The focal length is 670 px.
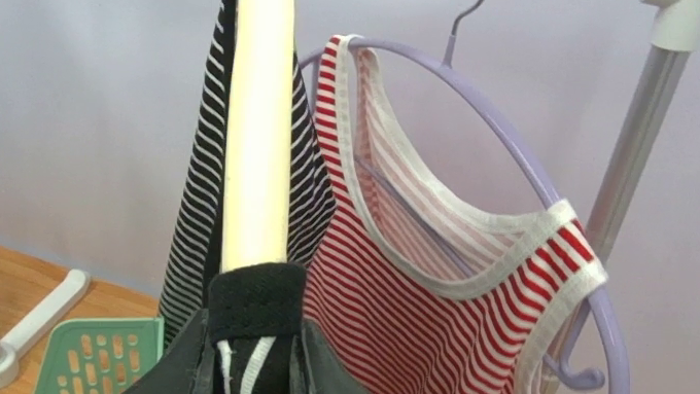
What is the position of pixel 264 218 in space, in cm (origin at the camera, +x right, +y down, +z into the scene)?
(-1.5, 0.4, 11.7)

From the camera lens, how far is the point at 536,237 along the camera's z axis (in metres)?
0.370

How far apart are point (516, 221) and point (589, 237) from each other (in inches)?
3.61

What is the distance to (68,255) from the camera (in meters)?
0.923

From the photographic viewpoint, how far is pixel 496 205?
710 mm

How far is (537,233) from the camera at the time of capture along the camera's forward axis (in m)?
0.369

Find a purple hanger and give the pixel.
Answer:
[511,139]

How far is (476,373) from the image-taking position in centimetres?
40.8

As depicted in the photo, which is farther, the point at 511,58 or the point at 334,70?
the point at 511,58

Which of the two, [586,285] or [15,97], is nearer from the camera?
[586,285]

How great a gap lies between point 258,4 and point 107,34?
65.9 cm

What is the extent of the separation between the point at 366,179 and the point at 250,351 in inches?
17.38

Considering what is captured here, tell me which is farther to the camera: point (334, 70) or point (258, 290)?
point (334, 70)

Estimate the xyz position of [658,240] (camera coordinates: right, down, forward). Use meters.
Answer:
(0.296, 0.044, 0.685)

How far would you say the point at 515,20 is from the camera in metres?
0.619

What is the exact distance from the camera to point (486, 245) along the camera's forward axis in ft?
1.394

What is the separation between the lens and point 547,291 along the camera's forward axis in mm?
364

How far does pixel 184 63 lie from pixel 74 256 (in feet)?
1.228
